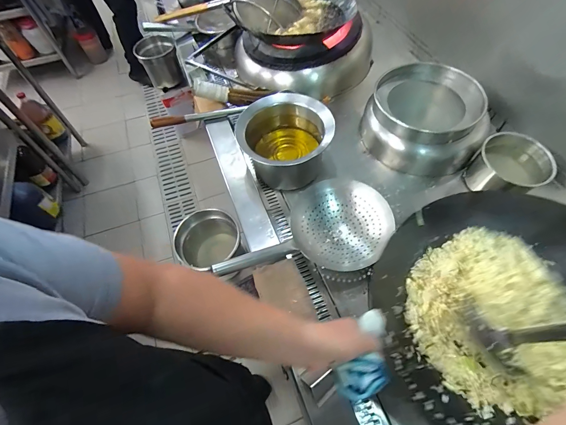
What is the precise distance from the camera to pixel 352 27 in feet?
3.19

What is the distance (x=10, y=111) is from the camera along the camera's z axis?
1326 mm

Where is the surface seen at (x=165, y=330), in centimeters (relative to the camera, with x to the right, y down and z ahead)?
(-14.3, 14.4, 35.0)

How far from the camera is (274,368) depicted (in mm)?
1251

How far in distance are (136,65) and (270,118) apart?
183.4 cm

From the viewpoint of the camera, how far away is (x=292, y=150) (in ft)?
2.87

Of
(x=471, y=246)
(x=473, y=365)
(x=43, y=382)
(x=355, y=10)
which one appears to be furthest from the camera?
(x=355, y=10)

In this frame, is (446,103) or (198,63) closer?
(446,103)

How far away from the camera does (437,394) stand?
1.485 feet

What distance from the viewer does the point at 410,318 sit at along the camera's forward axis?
1.691 ft

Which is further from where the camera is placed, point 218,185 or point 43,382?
point 218,185

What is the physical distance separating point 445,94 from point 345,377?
84.6 cm

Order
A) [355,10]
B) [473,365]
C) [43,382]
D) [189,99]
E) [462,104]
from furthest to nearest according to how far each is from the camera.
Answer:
1. [189,99]
2. [355,10]
3. [462,104]
4. [473,365]
5. [43,382]

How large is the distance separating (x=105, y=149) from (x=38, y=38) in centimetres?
93.8

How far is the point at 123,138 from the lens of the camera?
6.297ft

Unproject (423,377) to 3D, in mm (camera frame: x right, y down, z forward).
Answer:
(231, 270, 473)

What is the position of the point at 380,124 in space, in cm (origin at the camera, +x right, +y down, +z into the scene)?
(30.6, -27.7, 90.6)

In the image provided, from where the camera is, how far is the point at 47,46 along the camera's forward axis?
6.520ft

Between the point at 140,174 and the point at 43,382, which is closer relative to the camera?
the point at 43,382

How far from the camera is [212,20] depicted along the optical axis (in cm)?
125.7

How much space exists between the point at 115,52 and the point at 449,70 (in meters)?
2.39

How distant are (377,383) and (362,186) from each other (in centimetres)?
48.8

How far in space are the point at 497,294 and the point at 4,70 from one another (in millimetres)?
2903
